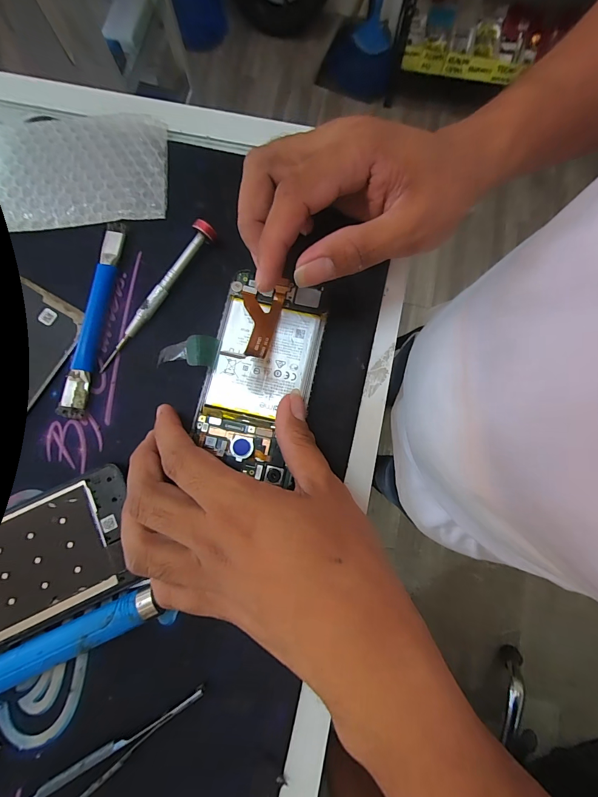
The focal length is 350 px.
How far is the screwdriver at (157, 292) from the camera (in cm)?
23.6
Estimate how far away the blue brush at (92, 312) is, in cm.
23.9
